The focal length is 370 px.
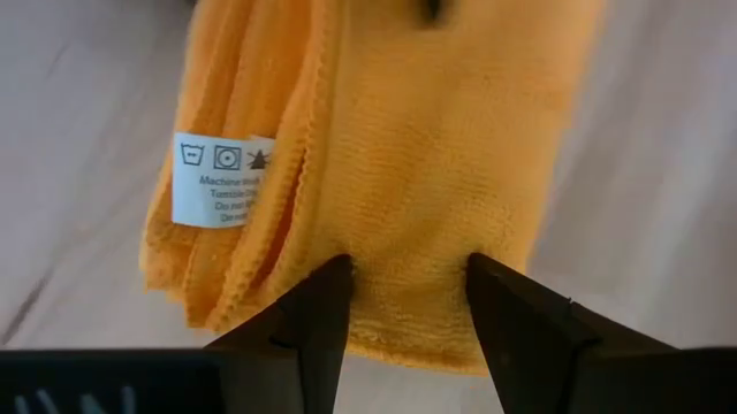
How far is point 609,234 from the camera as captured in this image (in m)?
0.13

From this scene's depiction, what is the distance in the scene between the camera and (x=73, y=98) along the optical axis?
0.11 meters

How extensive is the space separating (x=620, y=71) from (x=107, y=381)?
16.4 centimetres

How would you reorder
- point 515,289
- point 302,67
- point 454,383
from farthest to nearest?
point 454,383 → point 302,67 → point 515,289

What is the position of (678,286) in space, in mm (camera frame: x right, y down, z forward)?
(112, 28, 134)

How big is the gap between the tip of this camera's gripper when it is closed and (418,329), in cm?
1.8

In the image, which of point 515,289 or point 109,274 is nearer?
point 515,289

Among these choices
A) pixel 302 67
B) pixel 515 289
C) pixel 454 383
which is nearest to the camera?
pixel 515 289

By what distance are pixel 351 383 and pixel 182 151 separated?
87 mm

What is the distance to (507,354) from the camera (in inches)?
3.14

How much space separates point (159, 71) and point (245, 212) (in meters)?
0.06

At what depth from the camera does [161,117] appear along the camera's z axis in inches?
4.57

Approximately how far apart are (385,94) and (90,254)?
0.10m

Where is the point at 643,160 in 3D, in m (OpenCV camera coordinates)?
(0.098, -0.018, 0.133)

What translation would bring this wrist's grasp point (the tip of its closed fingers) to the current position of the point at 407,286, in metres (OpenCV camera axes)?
(0.000, 0.004, 0.002)

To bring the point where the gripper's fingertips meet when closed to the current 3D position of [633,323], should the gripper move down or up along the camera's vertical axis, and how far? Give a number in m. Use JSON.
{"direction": "down", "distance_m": 0.021}

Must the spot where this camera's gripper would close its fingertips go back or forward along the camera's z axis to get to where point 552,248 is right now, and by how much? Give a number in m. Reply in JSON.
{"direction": "forward", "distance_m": 0.019}

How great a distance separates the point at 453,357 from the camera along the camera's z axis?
11.5 cm

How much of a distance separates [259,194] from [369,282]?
1.61 inches

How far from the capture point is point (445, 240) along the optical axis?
0.11 m

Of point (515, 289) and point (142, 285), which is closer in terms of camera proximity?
point (515, 289)

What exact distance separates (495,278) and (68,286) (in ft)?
0.41

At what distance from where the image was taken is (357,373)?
0.397 feet

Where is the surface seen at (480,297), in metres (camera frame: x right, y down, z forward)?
(0.027, 0.022, 0.093)

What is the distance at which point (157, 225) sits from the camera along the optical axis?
102 millimetres

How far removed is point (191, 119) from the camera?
0.10 meters

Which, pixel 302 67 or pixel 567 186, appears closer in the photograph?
pixel 302 67
